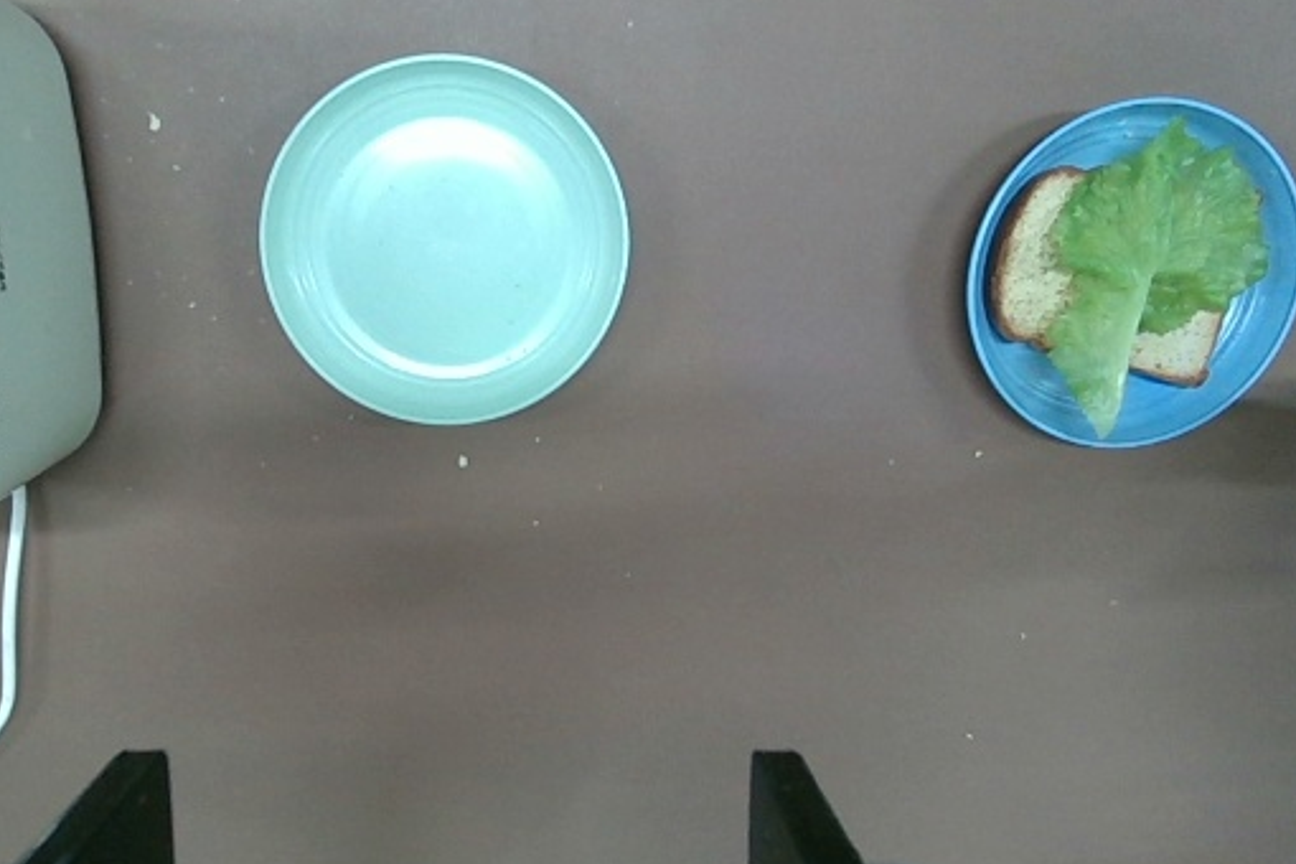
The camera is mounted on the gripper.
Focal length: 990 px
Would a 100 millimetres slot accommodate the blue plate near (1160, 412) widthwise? nope
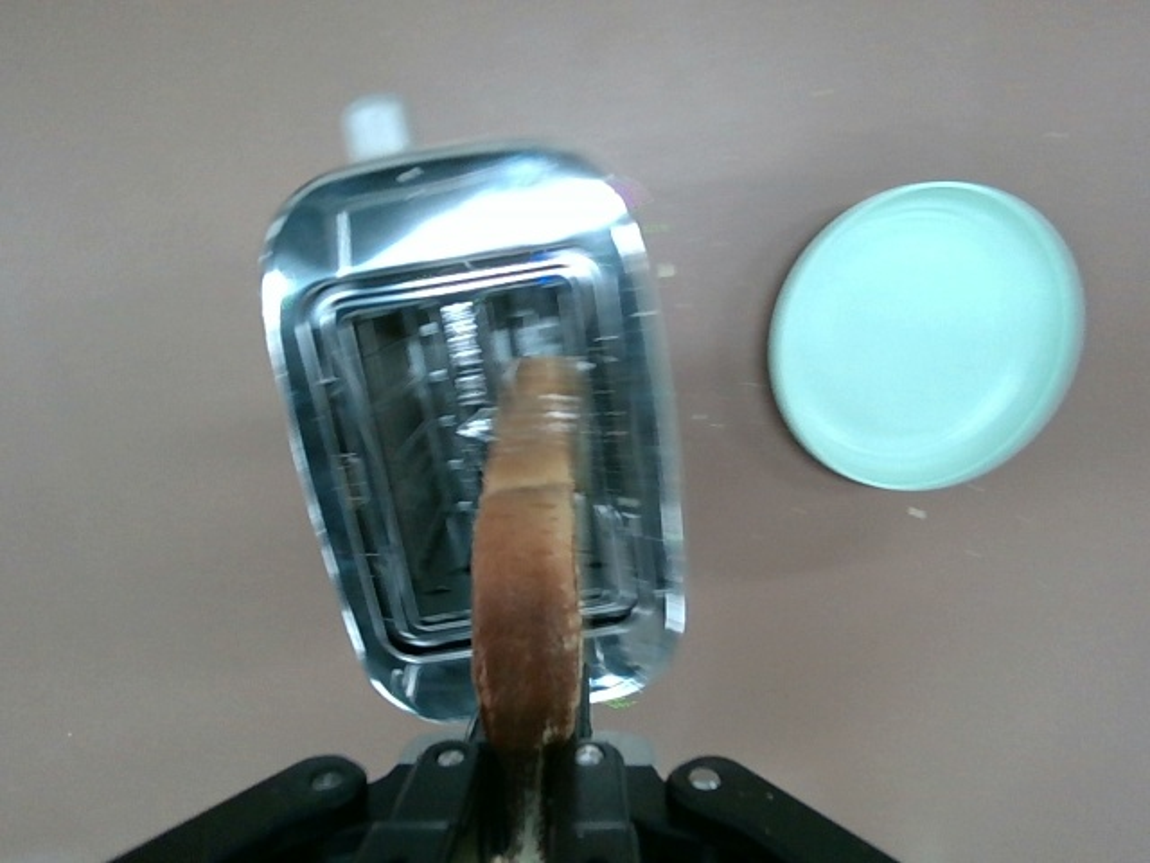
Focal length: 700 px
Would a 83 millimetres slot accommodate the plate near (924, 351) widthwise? nope
